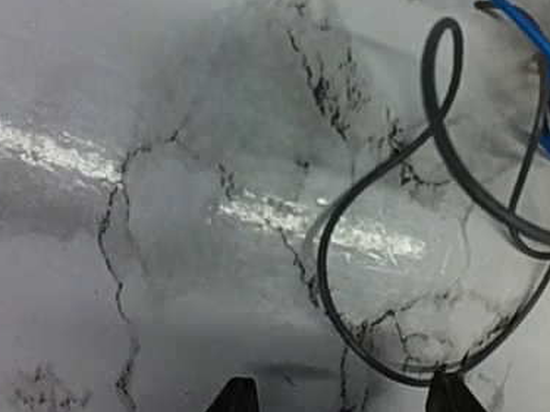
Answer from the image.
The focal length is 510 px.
distance from camera to the spot at pixel [385, 66]? Give it in mm.
104
distance from camera to the spot at pixel [314, 15]? Give it in mm.
100
distance from camera to the spot at pixel [129, 41]? Give it in mm.
94
